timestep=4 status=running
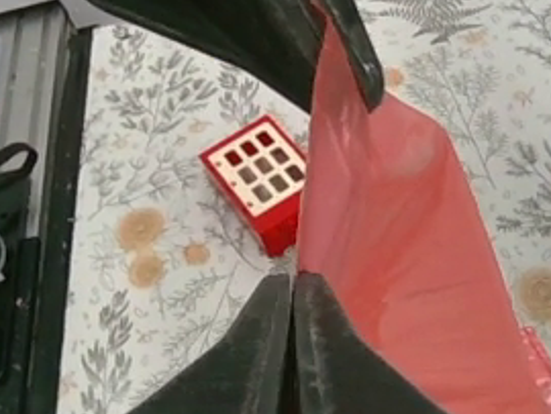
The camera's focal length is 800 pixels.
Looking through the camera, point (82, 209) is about 26 in away.
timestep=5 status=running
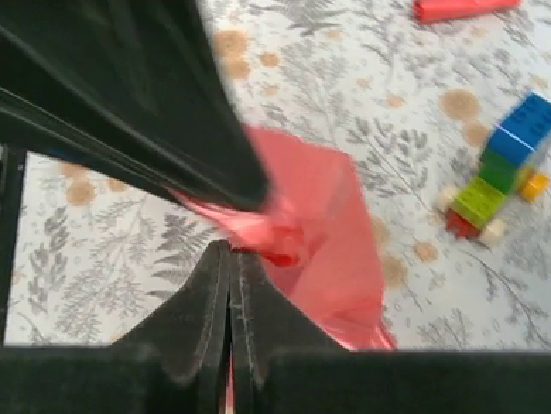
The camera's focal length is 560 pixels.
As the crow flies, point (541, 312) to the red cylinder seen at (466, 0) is 14 in.
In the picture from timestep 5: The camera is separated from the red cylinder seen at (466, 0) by 25 in.
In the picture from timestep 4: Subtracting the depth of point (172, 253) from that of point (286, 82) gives -17 in.
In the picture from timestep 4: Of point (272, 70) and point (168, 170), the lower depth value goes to point (272, 70).
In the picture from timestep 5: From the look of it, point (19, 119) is 5 in from the camera.
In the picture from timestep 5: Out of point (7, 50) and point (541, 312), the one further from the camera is point (541, 312).
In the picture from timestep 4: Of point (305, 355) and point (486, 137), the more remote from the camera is point (486, 137).
